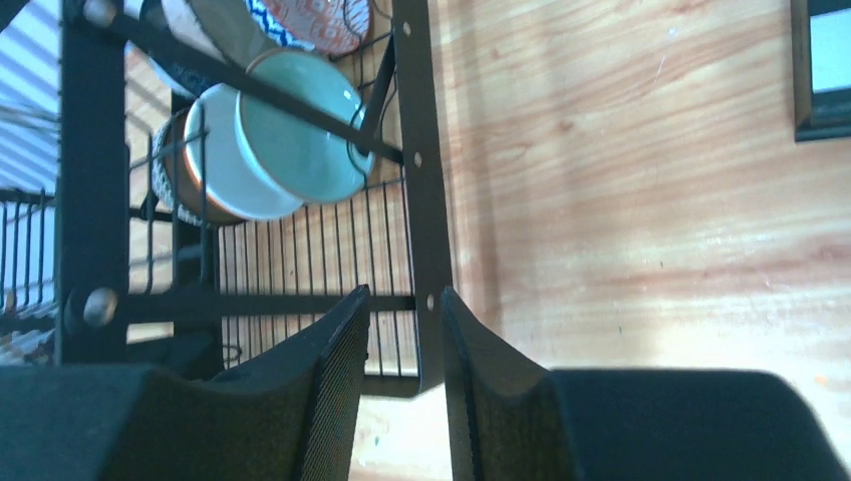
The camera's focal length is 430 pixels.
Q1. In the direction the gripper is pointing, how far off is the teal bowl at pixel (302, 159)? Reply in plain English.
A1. The forward offset of the teal bowl at pixel (302, 159) from the gripper's fingertips along the approach axis is 172 mm.

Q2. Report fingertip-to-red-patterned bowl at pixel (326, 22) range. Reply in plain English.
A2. Straight-line range from the fingertips to the red-patterned bowl at pixel (326, 22): 305 mm.

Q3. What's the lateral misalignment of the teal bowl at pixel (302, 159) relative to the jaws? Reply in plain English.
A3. The side-to-side move that centers the gripper on the teal bowl at pixel (302, 159) is 84 mm left.

